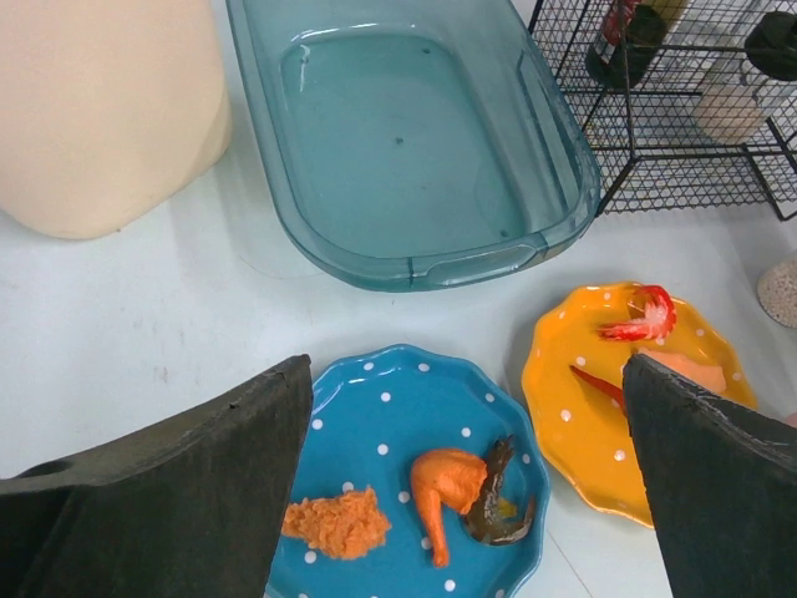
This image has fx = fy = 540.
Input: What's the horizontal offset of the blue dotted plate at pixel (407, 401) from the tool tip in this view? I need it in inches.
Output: left: 1.8
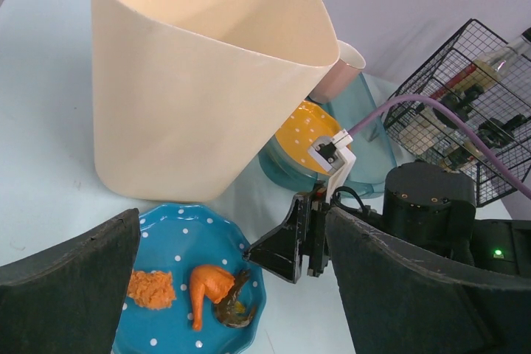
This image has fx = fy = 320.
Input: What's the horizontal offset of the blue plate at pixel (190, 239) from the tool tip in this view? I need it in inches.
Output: left: 2.2
